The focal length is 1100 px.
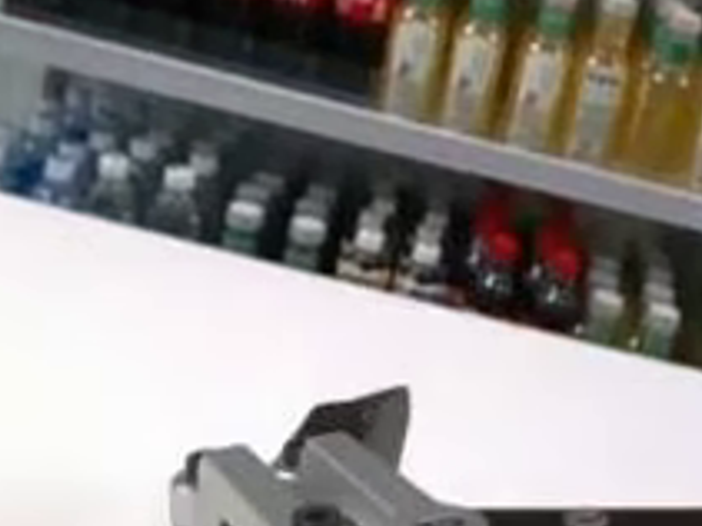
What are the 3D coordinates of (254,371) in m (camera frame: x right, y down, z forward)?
(-0.036, 0.043, 0.468)

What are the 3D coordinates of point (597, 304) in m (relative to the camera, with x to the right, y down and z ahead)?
(0.293, 0.051, 1.284)

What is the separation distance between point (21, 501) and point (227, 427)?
0.077 meters

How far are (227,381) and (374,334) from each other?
0.082 meters

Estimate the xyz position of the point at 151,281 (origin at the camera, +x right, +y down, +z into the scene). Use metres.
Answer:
(-0.086, 0.007, 0.524)

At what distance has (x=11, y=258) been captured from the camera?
52.0 cm

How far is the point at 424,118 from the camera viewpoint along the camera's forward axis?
4.130ft

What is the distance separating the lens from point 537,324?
129.2 cm

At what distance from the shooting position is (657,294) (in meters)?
1.327

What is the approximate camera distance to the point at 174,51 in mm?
1275

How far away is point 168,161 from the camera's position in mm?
1398

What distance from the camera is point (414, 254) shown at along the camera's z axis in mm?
1303

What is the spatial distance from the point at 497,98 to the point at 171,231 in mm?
403

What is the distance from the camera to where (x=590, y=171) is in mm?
1222

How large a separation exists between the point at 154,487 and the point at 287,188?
1.070m

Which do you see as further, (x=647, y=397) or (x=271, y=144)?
(x=271, y=144)

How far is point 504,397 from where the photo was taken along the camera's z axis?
48.0 centimetres

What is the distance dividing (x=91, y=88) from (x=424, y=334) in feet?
3.645

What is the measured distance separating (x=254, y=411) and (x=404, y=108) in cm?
85.1
